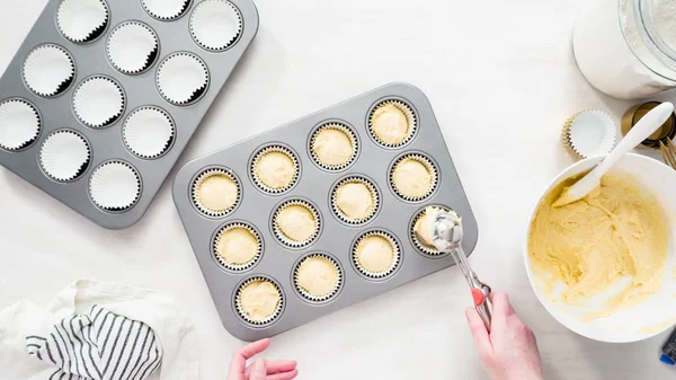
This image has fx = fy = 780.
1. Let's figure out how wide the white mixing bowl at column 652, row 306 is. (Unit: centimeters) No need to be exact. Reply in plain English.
That'd be about 23 cm.
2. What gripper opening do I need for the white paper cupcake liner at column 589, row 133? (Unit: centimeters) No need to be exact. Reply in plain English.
I'd estimate 7 cm.
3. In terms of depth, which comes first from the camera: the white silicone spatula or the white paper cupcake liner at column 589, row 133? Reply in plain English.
It looks like the white silicone spatula is nearer.
